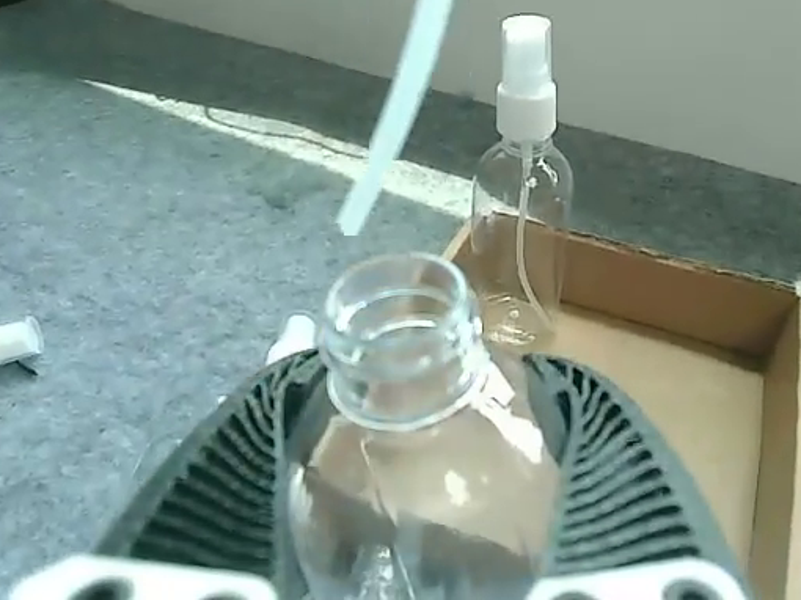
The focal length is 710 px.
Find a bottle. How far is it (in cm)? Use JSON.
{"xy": [523, 184], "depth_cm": 27.4}
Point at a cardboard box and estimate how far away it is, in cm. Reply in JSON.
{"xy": [707, 347], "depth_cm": 32.4}
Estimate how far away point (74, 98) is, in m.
0.51
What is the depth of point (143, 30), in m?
0.61
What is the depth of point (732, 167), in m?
0.46
